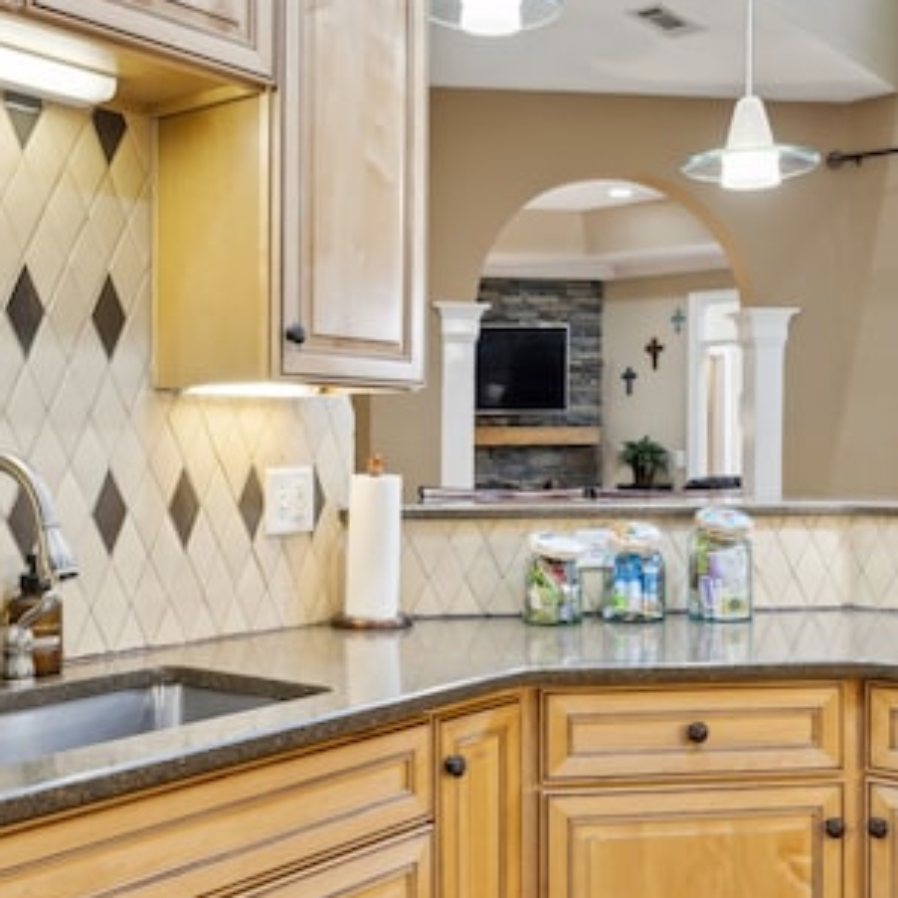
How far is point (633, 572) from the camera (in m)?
2.641
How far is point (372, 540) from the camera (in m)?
2.514
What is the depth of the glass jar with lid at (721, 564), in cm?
264.6
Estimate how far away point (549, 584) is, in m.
2.584
